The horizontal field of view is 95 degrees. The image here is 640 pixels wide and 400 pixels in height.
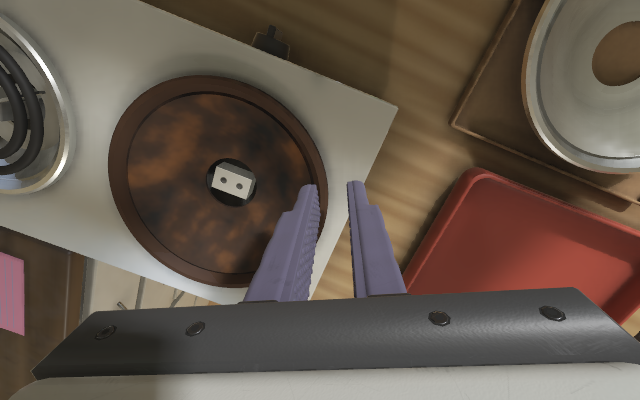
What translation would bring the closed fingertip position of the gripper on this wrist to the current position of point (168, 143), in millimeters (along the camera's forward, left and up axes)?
(52, 142, 49)

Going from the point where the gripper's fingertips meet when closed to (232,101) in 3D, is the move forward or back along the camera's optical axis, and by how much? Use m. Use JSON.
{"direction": "forward", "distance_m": 0.022}

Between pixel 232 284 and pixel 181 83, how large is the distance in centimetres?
17.9

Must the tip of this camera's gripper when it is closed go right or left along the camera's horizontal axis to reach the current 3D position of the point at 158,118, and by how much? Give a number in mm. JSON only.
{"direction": "left", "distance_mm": 141}

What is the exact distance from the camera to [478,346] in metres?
0.060

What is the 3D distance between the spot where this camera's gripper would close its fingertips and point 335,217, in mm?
52

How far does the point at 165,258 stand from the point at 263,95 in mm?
180

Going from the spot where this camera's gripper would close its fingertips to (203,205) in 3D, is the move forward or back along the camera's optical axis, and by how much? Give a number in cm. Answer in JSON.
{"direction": "forward", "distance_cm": 8.6}

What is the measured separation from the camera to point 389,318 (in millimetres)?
69

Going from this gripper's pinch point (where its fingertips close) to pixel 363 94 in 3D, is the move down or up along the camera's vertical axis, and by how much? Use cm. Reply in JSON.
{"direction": "up", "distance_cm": 7.7}

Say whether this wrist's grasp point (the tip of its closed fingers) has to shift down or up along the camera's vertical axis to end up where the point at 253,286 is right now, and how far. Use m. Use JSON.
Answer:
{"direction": "down", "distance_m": 0.031}

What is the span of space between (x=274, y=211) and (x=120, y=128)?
143 millimetres

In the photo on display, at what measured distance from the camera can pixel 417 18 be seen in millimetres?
260

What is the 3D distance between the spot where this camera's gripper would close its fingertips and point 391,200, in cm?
13.4

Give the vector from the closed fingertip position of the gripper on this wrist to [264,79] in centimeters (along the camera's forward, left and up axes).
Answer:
(1.3, 5.1, 8.9)

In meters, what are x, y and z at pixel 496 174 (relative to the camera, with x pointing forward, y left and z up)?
(0.292, -0.174, 0.025)

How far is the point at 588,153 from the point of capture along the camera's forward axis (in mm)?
255

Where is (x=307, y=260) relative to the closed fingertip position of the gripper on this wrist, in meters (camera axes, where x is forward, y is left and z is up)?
(-0.074, 0.015, -0.028)

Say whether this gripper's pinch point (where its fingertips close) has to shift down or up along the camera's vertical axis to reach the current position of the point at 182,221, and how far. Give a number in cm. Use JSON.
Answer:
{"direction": "down", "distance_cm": 2.2}

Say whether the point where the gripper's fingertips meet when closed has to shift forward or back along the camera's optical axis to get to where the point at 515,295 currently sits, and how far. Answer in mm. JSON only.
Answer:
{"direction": "back", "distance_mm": 137}
